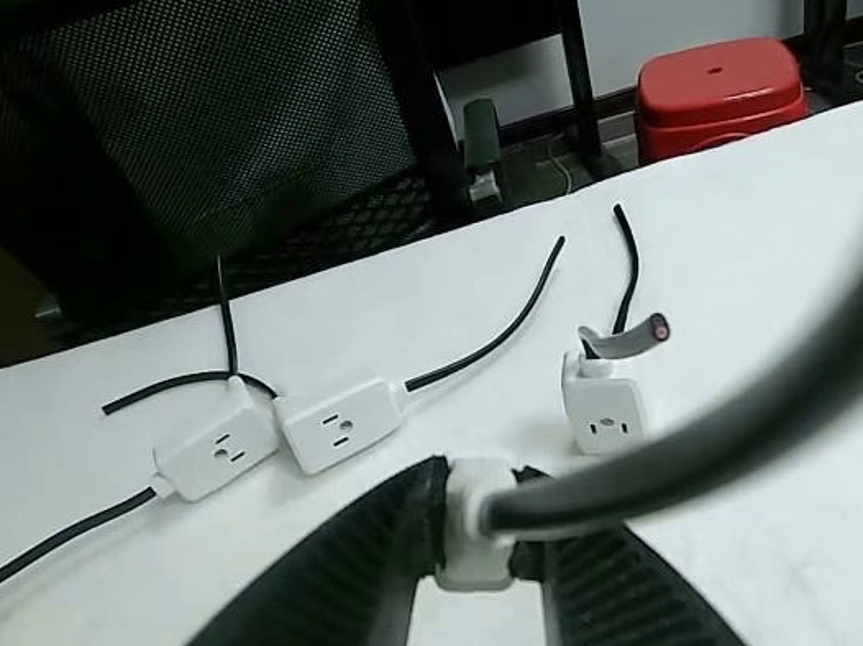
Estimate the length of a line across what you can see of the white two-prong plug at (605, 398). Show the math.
True size ≈ 2.8 cm
Edges: (567, 408), (638, 390)
Apparent size = √((638 − 567)² + (408 − 390)²) = 73 px
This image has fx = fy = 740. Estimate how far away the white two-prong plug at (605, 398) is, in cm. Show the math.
Distance = focal length × true size ÷ apparent size = 740 × 2.8 ÷ 73 = 28.4 cm
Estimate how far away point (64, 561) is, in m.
0.34
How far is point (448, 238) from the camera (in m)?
0.45
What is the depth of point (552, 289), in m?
0.39
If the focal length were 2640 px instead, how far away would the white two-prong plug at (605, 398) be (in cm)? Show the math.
Distance = focal length × true size ÷ apparent size = 2640 × 2.8 ÷ 73 = 101.3 cm
